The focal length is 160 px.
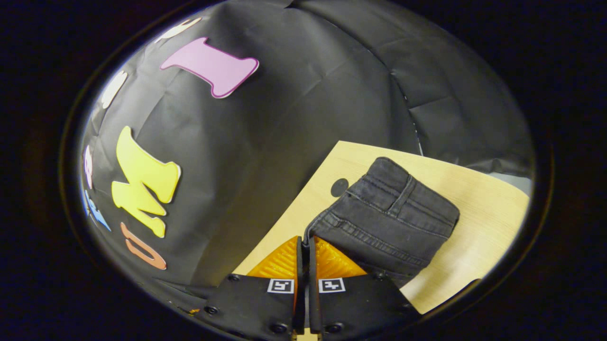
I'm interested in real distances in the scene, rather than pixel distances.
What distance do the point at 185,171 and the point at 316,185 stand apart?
39.4 centimetres

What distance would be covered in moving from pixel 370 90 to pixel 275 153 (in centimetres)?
43.5

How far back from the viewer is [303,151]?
48.0 centimetres

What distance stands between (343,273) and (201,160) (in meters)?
0.404

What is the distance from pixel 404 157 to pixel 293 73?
1.362ft

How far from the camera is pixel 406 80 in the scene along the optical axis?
0.429 metres

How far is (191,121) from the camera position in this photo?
0.964 ft

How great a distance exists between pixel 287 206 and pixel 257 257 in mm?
261

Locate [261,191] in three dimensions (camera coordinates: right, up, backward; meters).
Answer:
(-0.131, -0.061, -0.451)

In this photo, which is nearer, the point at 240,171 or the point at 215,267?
the point at 240,171

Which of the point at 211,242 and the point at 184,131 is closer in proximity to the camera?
the point at 184,131

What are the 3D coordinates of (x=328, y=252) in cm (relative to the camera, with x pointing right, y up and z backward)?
(1.9, -7.0, -10.4)

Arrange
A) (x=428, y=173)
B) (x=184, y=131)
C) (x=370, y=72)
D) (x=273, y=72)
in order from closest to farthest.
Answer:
(x=428, y=173) → (x=184, y=131) → (x=273, y=72) → (x=370, y=72)

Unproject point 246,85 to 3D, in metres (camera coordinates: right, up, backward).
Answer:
(-0.158, 0.274, -0.330)

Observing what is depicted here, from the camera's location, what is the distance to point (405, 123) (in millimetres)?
566

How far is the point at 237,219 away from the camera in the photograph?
1.438ft

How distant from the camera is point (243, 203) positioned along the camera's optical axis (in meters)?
0.431

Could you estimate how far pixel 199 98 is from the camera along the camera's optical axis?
0.926 ft

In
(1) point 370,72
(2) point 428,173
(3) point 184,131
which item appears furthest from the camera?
(1) point 370,72

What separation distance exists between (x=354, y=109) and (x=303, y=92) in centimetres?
19.3

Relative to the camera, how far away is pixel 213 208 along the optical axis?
376 millimetres

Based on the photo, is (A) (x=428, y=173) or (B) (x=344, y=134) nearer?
(A) (x=428, y=173)

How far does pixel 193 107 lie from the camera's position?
285 millimetres
